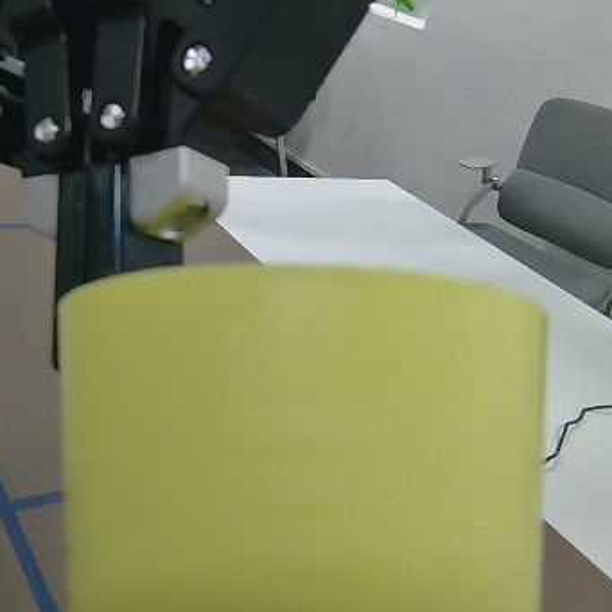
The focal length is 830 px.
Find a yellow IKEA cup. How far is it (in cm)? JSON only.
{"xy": [306, 445], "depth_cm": 10.7}
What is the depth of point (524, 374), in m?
0.120
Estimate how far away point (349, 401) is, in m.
0.107
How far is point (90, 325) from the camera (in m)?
0.121
